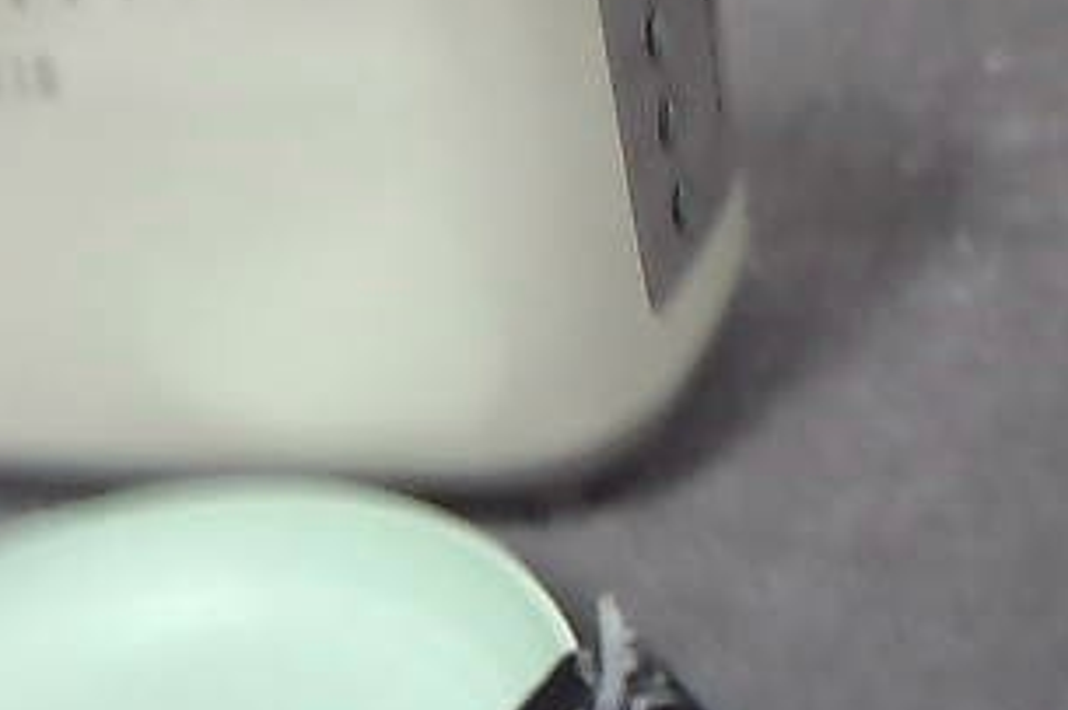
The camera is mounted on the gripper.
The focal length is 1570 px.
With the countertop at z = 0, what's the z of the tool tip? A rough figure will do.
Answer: The tips are 0.13 m up.
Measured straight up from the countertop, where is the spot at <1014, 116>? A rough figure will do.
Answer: It's 0.00 m up.
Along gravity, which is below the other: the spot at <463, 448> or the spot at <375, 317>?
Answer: The spot at <463, 448> is lower.
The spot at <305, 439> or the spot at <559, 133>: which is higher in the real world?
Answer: The spot at <559, 133> is higher.
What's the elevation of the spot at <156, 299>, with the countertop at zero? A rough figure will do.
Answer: It's 0.07 m up.
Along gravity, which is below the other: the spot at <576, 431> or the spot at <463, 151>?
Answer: The spot at <576, 431> is lower.
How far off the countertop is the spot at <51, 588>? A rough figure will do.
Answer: Its height is 0.02 m.
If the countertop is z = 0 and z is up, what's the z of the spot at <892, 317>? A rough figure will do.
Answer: Its height is 0.00 m.
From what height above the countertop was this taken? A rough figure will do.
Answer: The camera is at 0.22 m.
